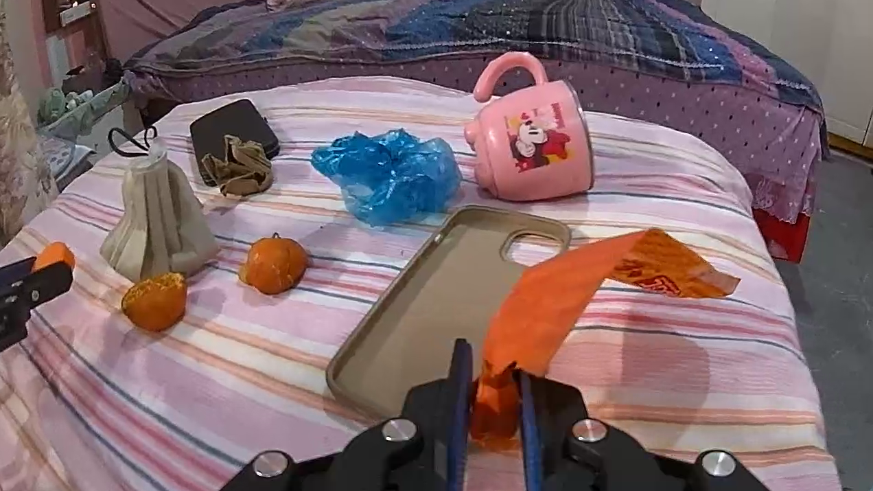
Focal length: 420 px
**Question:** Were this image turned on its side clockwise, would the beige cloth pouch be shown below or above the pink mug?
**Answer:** above

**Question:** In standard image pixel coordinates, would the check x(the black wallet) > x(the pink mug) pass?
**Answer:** no

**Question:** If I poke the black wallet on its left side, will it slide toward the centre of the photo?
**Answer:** yes

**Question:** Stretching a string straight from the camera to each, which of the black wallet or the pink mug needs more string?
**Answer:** the black wallet

